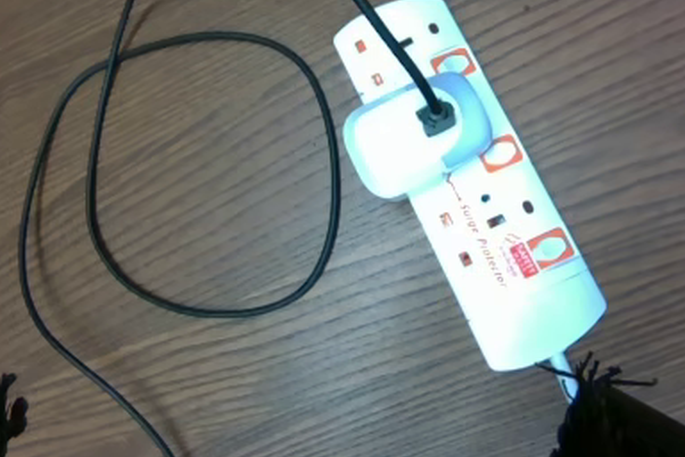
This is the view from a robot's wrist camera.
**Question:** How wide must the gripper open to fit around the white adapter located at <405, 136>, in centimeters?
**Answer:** 4.7 centimeters

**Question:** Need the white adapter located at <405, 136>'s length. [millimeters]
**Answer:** 67 millimeters

